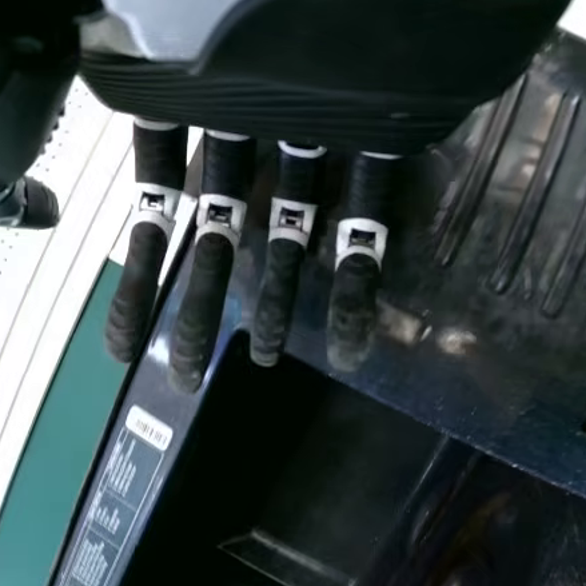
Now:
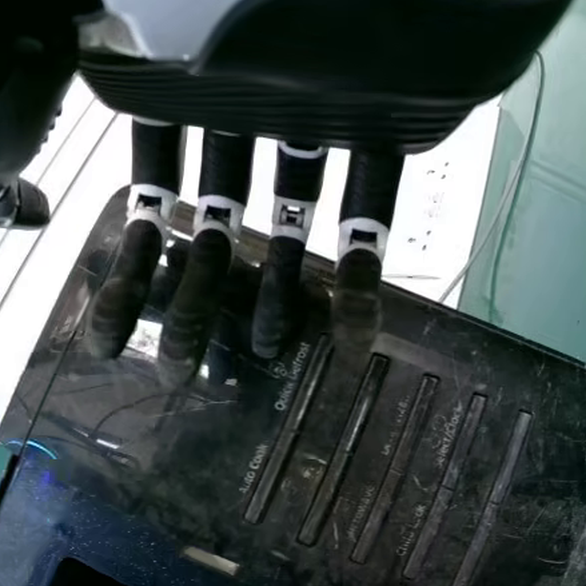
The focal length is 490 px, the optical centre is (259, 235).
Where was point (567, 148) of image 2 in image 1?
out of view
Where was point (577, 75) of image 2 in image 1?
out of view
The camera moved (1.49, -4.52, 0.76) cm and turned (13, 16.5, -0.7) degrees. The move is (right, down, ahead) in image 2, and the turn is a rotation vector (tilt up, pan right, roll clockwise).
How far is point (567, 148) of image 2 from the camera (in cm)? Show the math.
Same point in image 1: out of view, so can't triangulate
Depth by eye ≈ 46.0 cm
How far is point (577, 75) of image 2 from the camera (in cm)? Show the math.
Same point in image 1: out of view, so can't triangulate
Depth by eye ≈ 49.1 cm
